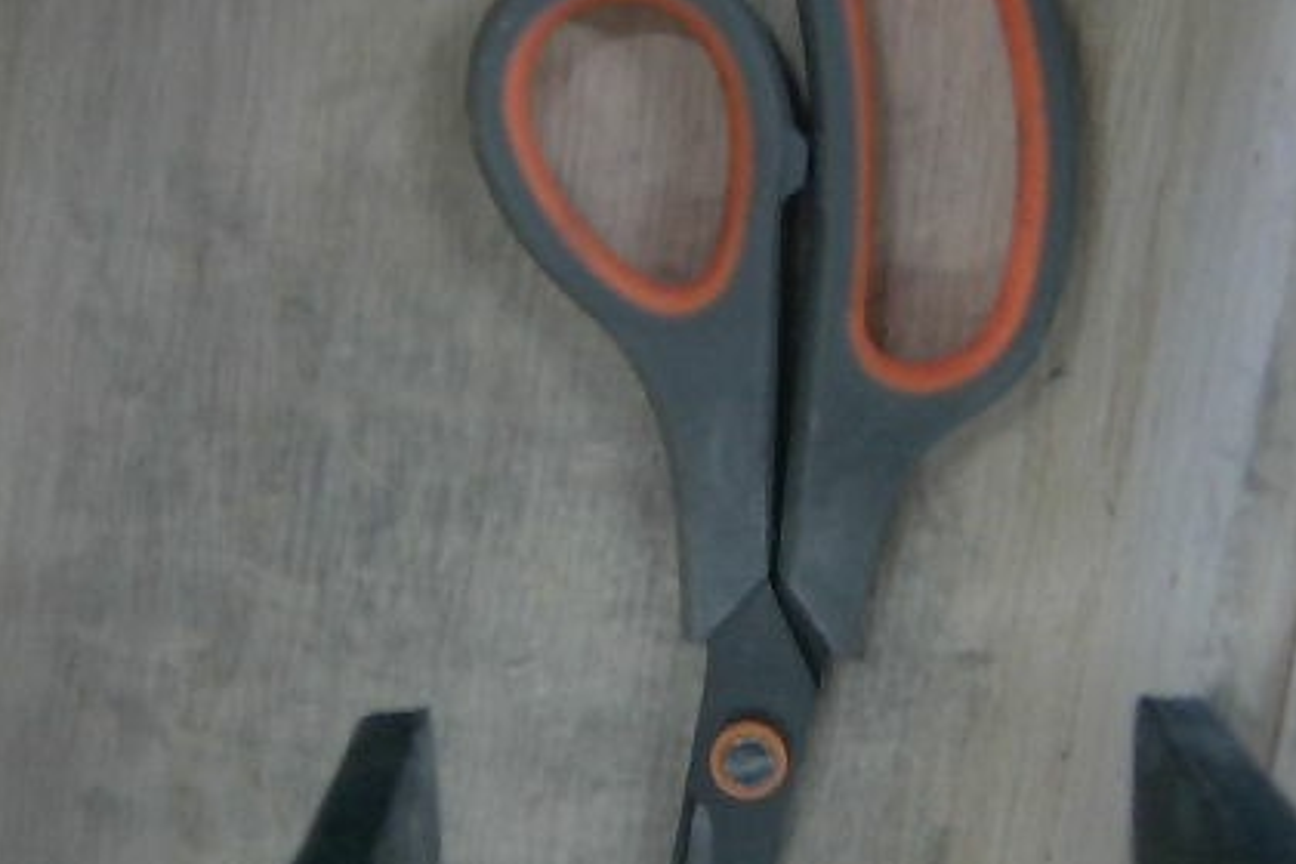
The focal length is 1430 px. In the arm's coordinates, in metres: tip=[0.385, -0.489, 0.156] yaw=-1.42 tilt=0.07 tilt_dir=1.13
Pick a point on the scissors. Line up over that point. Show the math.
Scissors: at (794, 415)
Where the gripper would land: (777, 663)
Gap right in the picture ≈ 0.002 m
Gap up in the picture ≈ 0.034 m
Picture right, in the arm's axes = (cos(yaw), sin(yaw)) = (cos(-1.42), sin(-1.42)) = (0.150, -0.989)
Picture up, in the arm's axes = (-sin(yaw), cos(yaw)) = (0.989, 0.150)
Move = gap right * picture right + gap up * picture up = 0.002 * (0.150, -0.989) + 0.034 * (0.989, 0.150) = (0.034, 0.003) m
Target = tip + move = (0.385, -0.489) + (0.034, 0.003) = (0.419, -0.486) m
Length of the move = sqrt(0.034^2 + 0.003^2) = 0.034 m
Lined up before moving (within 0.02 m)? 0.034 >= 0.02, so no
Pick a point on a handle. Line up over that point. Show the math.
Handle: at (868, 411)
Where the gripper would land: (777, 663)
Gap right in the picture ≈ 0.012 m
Gap up in the picture ≈ 0.035 m
Picture right, in the arm's axes = (cos(yaw), sin(yaw)) = (cos(-1.42), sin(-1.42)) = (0.150, -0.989)
Picture up, in the arm's axes = (-sin(yaw), cos(yaw)) = (0.989, 0.150)
Move = gap right * picture right + gap up * picture up = 0.012 * (0.150, -0.989) + 0.035 * (0.989, 0.150) = (0.036, -0.007) m
Target = tip + move = (0.385, -0.489) + (0.036, -0.007) = (0.421, -0.496) m
Length of the move = sqrt(0.036^2 + (-0.007)^2) = 0.037 m
Lined up before moving (within 0.02 m)? 0.037 >= 0.02, so no
